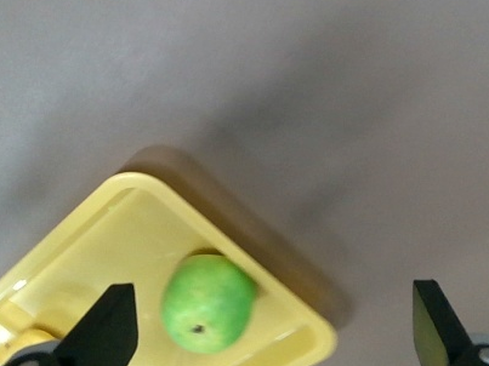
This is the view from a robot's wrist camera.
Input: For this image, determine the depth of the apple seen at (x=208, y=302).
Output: 0.388 m
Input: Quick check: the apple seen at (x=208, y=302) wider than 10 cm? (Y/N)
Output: N
